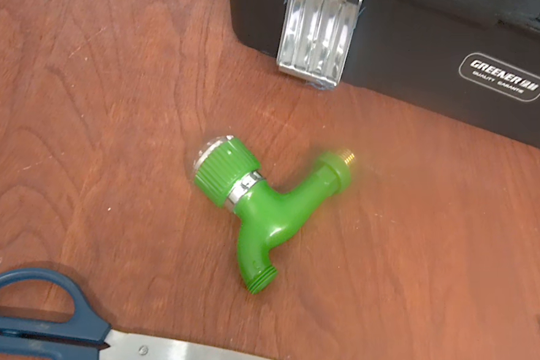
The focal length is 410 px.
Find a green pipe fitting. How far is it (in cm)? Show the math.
Location: (228, 177)
Edges: (205, 146), (303, 224)
Size in pixels = √((303 − 205)² + (224 − 146)²) = 125 px
Actual size ≈ 7.1 cm
Distance from the camera = focal length × actual size / size in pixels = 410 × 7.1 / 125 = 23.3 cm
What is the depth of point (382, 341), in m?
0.248
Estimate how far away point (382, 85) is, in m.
0.323
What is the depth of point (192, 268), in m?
0.246
